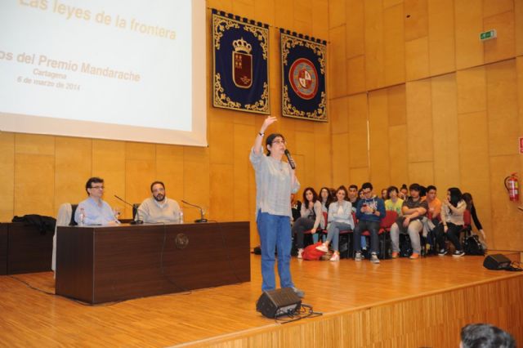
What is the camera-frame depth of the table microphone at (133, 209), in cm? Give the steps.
Opposite edges: (117, 195), (134, 224)
True span across the line of sight ~ 31.3 cm
Span in pixels = sqrt((134 - 117)**2 + (224 - 195)**2) = 34 px
Focal length ~ 490 px
Distance = focal length * true span / span in pixels = 490 * 31.3 / 34 = 451.1 cm
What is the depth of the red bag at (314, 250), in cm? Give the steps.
Opposite edges: (302, 252), (326, 252)
True span across the line of sight ~ 33.6 cm
Span in pixels = 326 - 302 = 24 px
Distance = focal length * true span / span in pixels = 490 * 33.6 / 24 = 686.0 cm
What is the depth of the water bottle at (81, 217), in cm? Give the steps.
Opposite edges: (82, 207), (80, 226)
True span across the line of sight ~ 17.9 cm
Span in pixels = sqrt((82 - 80)**2 + (226 - 207)**2) = 19 px
Distance = focal length * true span / span in pixels = 490 * 17.9 / 19 = 461.6 cm
